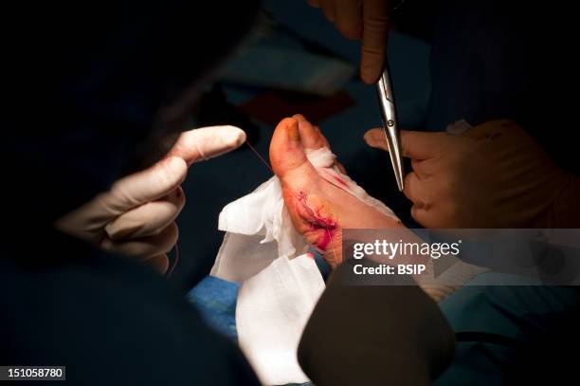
> Tell me the distance between the camera and the metal forceps seen at (390, 124). Answer in cm. Return JSON.
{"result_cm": 69.7}
